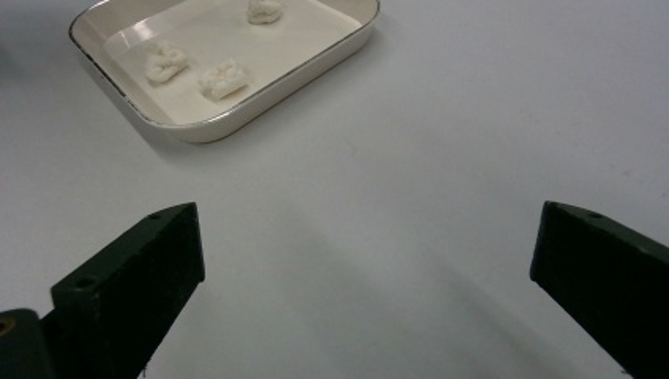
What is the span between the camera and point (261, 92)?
0.525ft

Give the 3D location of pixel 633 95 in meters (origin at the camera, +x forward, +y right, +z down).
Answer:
(0.172, 0.151, -0.047)

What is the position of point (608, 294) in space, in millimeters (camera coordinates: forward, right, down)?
(69, 55, 21)

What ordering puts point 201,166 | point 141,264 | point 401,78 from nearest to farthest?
point 141,264, point 201,166, point 401,78

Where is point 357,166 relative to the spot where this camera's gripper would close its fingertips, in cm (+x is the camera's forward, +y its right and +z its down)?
(4.4, 0.2, -1.7)

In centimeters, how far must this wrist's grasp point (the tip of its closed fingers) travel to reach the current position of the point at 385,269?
3.0

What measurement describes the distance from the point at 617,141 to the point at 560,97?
1.34 inches

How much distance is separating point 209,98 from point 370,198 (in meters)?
0.105

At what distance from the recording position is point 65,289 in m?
0.054

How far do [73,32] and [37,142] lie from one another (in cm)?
7.3

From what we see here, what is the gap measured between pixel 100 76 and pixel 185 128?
0.102 metres

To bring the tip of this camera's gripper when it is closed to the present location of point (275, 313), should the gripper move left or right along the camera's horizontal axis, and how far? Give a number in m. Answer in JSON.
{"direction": "left", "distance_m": 0.029}

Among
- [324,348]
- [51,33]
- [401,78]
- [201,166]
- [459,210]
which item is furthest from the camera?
[51,33]

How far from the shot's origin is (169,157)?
166 mm

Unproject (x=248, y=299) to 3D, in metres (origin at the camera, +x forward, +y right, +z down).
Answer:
(0.124, -0.031, 0.040)

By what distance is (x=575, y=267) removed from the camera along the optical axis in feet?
0.249

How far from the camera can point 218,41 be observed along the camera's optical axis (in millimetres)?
215

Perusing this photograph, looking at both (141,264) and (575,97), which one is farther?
(575,97)

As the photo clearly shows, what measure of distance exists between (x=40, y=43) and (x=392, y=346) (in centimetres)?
29.1

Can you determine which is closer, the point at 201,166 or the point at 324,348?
the point at 324,348

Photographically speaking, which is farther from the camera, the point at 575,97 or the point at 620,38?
the point at 620,38

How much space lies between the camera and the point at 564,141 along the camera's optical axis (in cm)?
15.8

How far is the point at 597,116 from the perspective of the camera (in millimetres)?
166

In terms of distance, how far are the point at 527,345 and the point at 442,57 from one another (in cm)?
15.3

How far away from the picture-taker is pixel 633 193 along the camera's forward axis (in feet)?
0.459

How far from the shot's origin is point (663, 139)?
0.155 meters

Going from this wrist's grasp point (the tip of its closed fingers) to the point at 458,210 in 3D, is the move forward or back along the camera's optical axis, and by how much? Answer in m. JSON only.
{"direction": "forward", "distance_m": 0.028}
